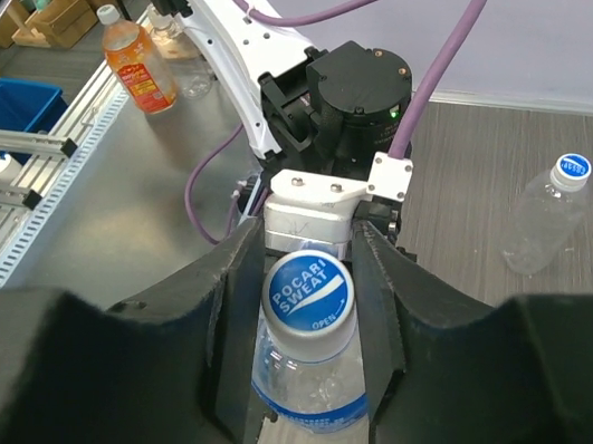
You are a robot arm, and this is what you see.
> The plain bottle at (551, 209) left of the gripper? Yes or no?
no
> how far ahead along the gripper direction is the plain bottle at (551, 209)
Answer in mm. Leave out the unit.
175
